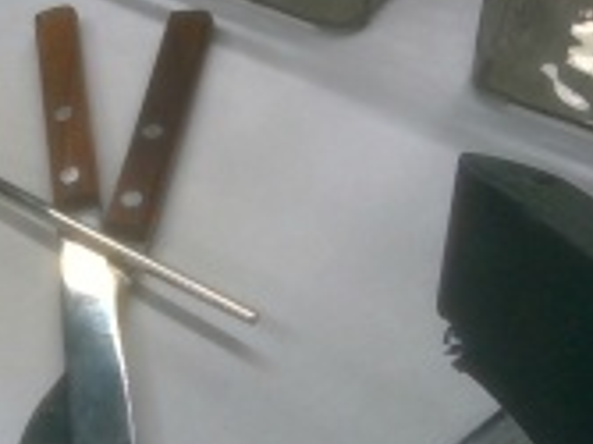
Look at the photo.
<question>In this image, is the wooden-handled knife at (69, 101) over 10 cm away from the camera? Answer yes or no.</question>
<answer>Yes.</answer>
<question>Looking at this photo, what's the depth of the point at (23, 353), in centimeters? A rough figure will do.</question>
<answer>20 cm.</answer>
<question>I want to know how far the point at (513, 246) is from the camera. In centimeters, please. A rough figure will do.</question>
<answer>9 cm.</answer>
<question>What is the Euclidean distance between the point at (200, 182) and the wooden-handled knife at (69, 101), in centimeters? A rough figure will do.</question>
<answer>5 cm.</answer>
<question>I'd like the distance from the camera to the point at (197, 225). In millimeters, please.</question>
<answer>223 mm.</answer>
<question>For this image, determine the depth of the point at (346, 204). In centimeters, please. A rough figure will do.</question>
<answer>23 cm.</answer>
